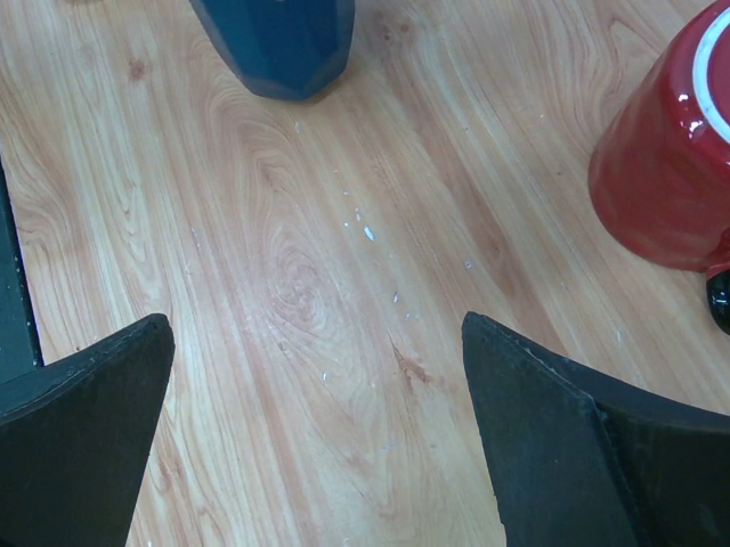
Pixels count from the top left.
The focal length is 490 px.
If the image were rotated a full 360 degrees, which side would the black handle at 723,296 be on, left or right?
Answer: right
If the image centre were the origin and the x-axis pointed left, would the red mug at 697,170's x value be negative or positive?
Answer: negative
